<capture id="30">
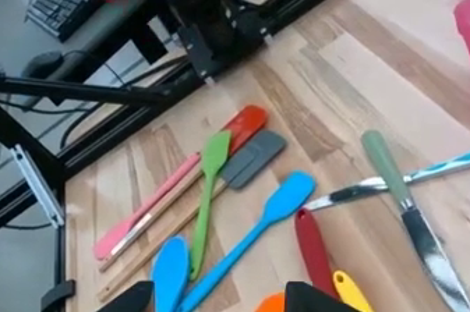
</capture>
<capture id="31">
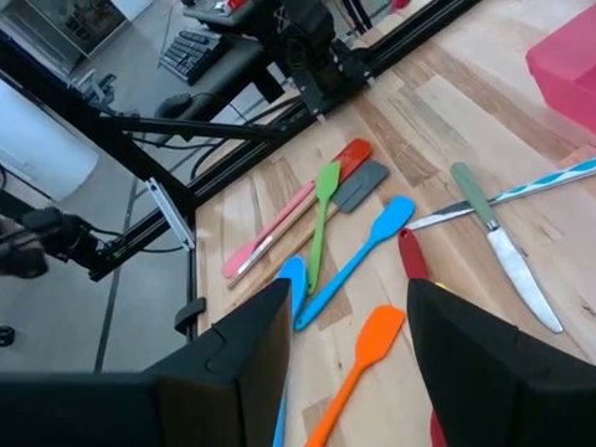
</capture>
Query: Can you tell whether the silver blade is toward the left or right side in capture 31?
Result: right
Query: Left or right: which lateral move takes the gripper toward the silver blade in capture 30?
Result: right
